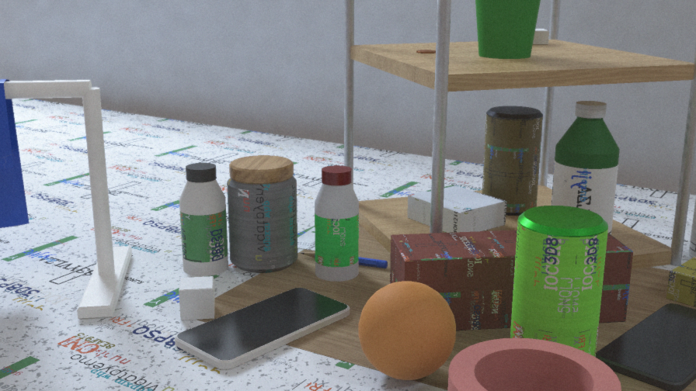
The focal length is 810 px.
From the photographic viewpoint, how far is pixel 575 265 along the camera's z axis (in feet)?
1.91

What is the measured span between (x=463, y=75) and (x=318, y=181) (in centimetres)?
48.0

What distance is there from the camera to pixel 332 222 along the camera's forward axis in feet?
2.57

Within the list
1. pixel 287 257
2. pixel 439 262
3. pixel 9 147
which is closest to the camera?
pixel 439 262

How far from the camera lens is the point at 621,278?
70.0cm

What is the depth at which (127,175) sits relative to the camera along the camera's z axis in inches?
46.97

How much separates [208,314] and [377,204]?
0.34 metres

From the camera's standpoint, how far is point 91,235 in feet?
3.06

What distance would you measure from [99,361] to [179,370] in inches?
2.67

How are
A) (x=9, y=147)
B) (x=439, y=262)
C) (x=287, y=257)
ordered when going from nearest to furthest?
(x=439, y=262) → (x=9, y=147) → (x=287, y=257)

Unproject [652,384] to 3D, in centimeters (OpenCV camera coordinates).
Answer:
(22.8, 14.2, 60.5)

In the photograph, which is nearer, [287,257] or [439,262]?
[439,262]

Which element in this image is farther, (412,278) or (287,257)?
(287,257)

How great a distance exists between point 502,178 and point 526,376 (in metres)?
0.41

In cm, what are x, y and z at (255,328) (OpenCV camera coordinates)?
(-7.8, 11.2, 68.0)

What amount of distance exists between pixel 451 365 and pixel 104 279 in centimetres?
38.6

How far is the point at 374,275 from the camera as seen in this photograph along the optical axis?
0.82 metres

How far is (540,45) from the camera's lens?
3.157 ft

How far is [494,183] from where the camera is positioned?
3.131 ft

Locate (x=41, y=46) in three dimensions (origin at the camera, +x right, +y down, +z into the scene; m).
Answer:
(-0.709, -0.344, 1.863)

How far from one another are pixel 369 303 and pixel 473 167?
681mm

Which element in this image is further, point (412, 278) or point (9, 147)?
point (9, 147)

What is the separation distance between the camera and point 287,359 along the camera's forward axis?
64.5cm
